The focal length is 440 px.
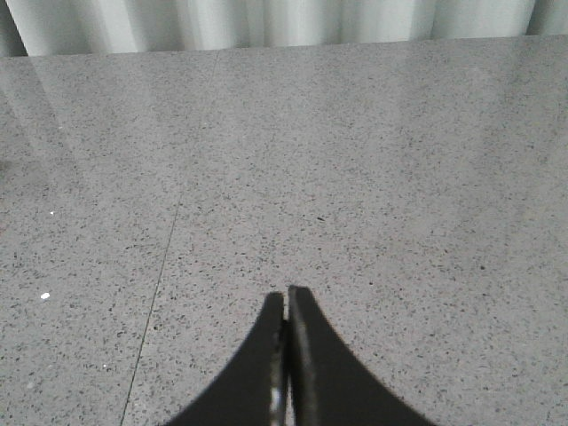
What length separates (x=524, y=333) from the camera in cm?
28.3

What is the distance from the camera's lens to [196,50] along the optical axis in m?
0.644

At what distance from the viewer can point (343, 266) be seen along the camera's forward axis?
1.076 ft

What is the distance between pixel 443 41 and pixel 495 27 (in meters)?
0.079

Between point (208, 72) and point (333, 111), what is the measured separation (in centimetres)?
19.0

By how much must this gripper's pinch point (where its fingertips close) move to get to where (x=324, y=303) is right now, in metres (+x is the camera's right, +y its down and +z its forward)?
(0.027, 0.038, 0.188)

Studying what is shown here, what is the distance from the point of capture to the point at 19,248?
0.352m

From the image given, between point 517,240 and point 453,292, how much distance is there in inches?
3.10

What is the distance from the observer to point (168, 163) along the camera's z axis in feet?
1.418

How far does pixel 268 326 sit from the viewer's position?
92 mm

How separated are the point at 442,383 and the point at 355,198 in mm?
170

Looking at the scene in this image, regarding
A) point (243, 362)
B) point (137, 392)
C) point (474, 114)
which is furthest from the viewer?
point (474, 114)

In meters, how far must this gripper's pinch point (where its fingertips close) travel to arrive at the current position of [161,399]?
0.181

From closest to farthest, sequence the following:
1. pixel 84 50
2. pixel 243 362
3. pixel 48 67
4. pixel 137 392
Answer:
1. pixel 243 362
2. pixel 137 392
3. pixel 48 67
4. pixel 84 50

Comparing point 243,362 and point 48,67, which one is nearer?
point 243,362

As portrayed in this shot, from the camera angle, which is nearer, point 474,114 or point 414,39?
point 474,114

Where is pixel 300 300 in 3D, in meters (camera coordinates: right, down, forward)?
(0.005, 0.023, 0.105)

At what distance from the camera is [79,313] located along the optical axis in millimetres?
305

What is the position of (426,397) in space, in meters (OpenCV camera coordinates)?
(0.084, 0.112, 0.255)

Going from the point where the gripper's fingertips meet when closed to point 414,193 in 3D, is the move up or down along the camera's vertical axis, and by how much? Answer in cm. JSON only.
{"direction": "up", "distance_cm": 4.0}

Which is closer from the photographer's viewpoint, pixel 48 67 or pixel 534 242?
pixel 534 242

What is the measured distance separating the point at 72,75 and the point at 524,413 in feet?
1.980

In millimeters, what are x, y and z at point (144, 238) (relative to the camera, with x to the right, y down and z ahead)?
(-112, 29, 357)

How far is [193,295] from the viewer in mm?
313

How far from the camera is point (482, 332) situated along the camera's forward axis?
0.284m

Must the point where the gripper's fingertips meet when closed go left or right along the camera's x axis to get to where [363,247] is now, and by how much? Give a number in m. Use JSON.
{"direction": "right", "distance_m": 0.061}

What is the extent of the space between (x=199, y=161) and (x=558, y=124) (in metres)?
0.375
